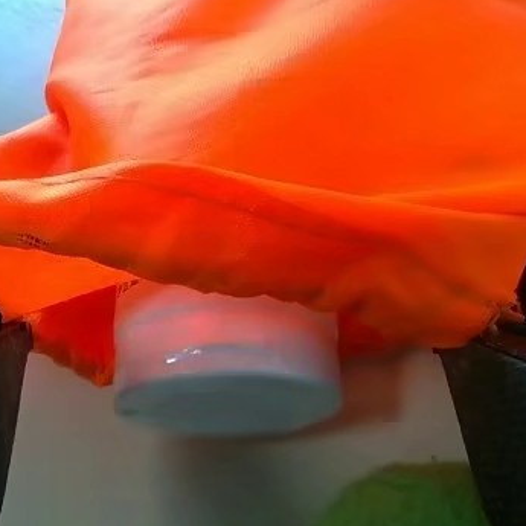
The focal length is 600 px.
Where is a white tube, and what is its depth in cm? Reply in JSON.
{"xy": [226, 375], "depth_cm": 8.2}
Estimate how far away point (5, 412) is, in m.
0.086
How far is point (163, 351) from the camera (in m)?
0.086
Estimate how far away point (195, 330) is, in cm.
8.4
